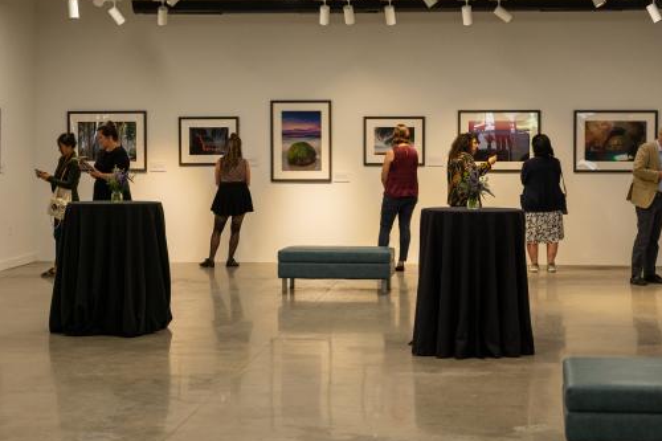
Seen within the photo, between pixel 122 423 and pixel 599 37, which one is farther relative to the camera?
pixel 599 37

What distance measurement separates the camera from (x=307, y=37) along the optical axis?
17864mm

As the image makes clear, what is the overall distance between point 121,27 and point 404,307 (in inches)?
287

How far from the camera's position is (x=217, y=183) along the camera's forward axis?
17.1 meters

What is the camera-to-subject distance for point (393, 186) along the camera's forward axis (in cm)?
1626

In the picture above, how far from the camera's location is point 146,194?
18082 mm

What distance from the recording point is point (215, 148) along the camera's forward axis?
18.0 m

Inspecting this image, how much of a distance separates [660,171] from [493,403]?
721cm

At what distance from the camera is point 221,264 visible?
58.2 feet

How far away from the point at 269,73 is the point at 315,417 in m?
10.6

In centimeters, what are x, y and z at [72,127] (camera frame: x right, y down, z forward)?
(-356, -127, 1815)

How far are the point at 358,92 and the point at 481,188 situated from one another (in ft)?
25.2

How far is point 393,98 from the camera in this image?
58.1 feet

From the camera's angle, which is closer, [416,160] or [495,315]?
[495,315]

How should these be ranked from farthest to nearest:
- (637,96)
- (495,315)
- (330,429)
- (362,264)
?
1. (637,96)
2. (362,264)
3. (495,315)
4. (330,429)

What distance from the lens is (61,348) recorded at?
1041 cm

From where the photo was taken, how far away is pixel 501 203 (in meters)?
17.6

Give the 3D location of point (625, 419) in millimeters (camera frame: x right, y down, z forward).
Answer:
(1428, 963, 6371)

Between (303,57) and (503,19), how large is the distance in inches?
124

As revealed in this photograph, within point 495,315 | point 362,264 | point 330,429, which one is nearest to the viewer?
point 330,429

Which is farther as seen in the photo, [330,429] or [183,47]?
[183,47]

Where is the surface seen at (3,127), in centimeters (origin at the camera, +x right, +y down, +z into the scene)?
(-419, -119, 1692)

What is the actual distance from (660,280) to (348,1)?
5.21 meters
